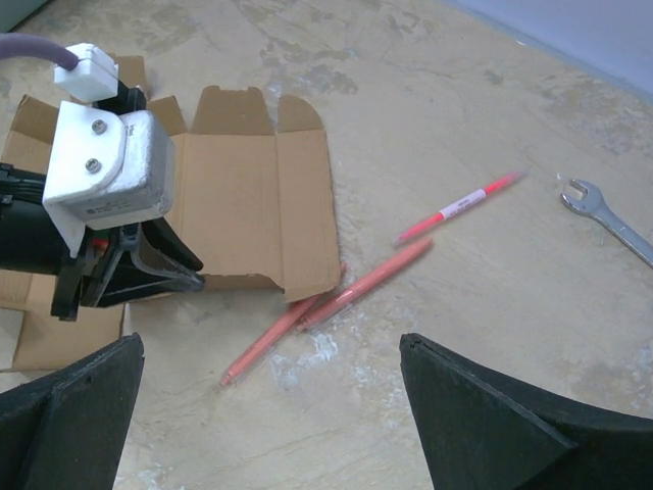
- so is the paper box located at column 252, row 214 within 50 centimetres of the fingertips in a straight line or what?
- Yes
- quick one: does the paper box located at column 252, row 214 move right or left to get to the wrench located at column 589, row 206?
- Right
